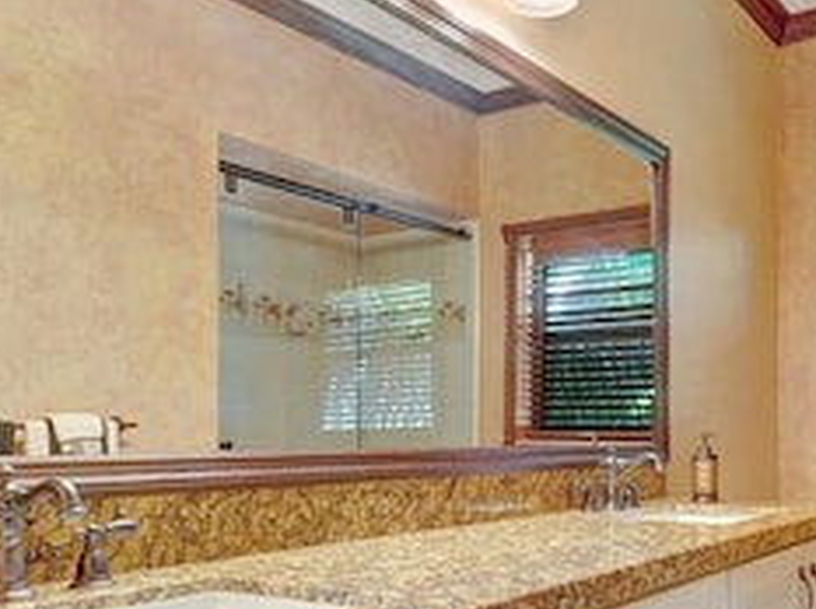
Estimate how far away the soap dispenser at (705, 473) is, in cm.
259.6
